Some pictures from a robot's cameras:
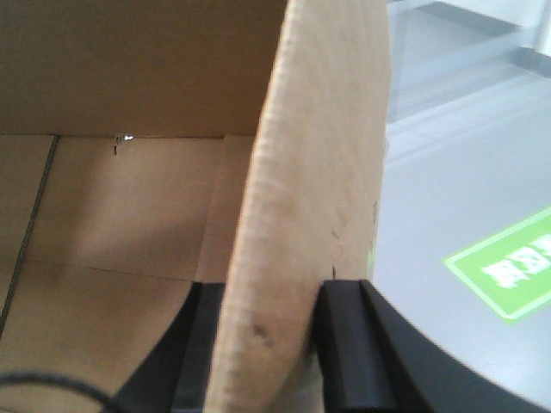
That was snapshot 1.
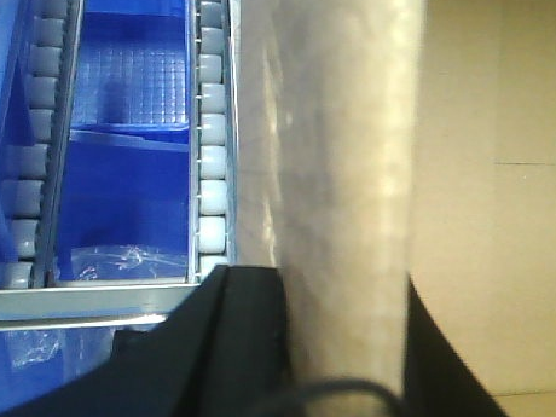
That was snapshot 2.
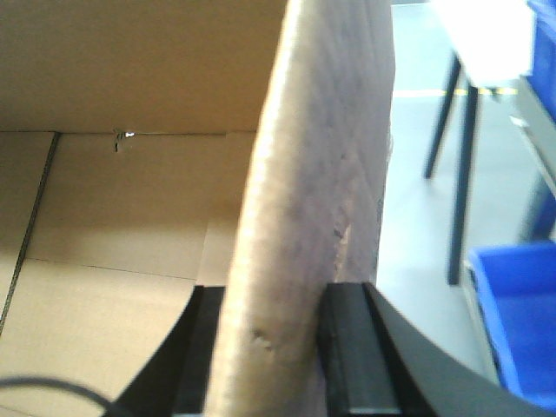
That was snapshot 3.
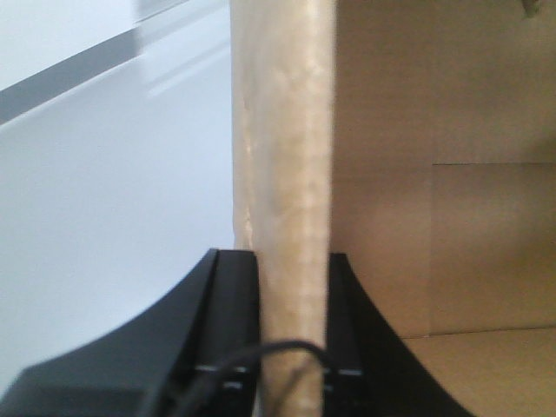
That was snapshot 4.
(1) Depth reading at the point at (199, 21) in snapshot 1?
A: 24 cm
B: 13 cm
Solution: A
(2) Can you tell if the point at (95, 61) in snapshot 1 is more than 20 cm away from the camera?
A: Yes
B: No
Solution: A
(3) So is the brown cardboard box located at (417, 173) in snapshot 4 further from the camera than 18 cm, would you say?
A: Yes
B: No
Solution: A
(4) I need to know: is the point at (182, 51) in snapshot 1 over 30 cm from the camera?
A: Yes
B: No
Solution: B
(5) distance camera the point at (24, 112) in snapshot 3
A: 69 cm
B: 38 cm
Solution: B
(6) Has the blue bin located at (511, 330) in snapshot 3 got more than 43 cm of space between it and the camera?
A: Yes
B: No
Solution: A
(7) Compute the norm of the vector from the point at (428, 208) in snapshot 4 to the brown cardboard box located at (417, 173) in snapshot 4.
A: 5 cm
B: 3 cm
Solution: B
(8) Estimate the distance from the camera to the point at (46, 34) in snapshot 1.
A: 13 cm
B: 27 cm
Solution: B
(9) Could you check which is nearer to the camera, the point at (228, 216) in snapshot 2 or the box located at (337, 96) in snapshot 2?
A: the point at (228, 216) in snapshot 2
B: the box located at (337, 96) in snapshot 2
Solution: B
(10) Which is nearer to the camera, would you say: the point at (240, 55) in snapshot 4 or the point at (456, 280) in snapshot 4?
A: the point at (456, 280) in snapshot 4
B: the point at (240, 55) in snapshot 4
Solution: B
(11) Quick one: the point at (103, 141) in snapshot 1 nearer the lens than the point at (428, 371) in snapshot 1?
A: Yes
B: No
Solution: B
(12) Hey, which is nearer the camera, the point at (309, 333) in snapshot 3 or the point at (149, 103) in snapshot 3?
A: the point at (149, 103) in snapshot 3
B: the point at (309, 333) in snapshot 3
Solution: B
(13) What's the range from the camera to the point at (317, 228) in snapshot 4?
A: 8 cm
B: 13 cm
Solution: A
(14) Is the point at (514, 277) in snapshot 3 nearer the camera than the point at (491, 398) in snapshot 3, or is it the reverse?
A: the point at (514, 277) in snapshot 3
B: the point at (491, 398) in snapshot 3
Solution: B
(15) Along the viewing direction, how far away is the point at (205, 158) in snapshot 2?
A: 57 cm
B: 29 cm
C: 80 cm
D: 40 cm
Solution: A
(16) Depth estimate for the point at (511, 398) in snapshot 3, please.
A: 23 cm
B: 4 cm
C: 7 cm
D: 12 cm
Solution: C
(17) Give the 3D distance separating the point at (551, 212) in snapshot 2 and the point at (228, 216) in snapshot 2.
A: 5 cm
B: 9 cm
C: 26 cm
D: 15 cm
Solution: C
